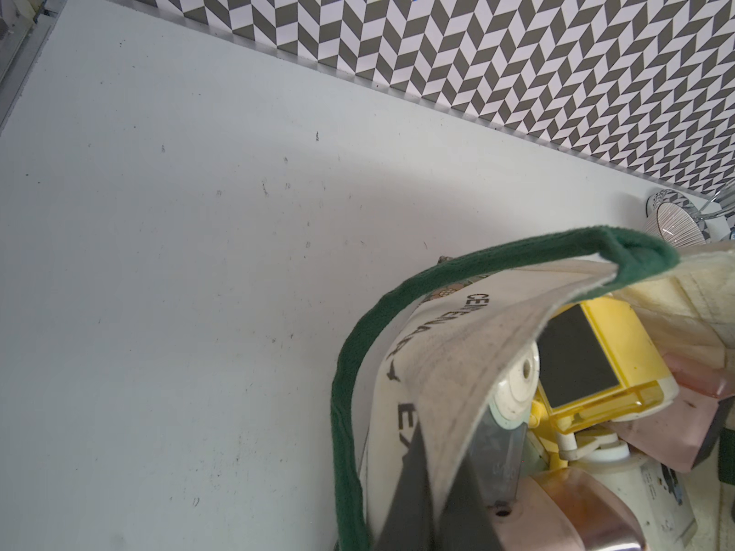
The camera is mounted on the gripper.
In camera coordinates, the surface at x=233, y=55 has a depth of 407mm.
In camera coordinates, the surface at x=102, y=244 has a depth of 284mm.
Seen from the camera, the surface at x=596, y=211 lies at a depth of 497mm.
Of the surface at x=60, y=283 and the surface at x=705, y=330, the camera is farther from the surface at x=60, y=283.
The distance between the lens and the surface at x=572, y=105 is 459mm.
